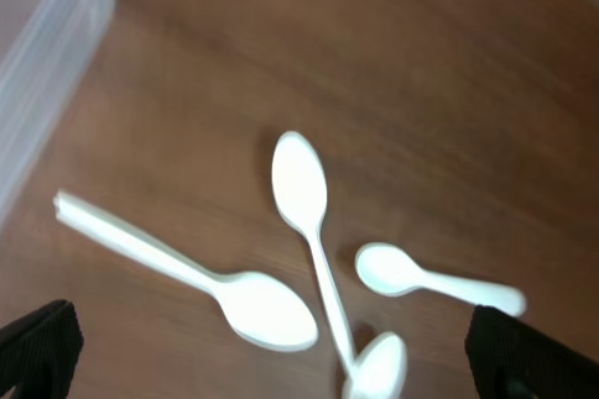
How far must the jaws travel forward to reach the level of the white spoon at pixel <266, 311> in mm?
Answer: 118
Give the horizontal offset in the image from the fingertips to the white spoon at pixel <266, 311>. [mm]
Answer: left by 4
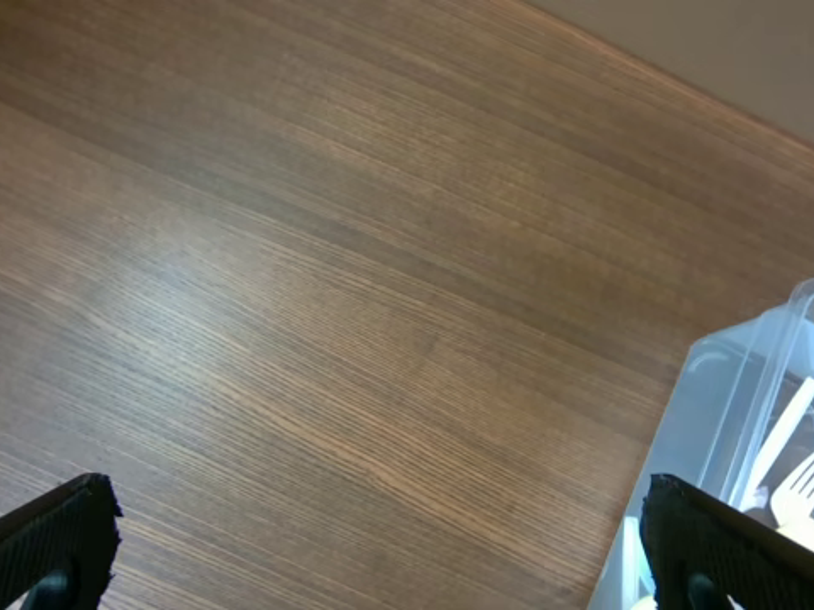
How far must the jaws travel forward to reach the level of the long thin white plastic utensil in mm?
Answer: 218
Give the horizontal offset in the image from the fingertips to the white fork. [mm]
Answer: right by 265
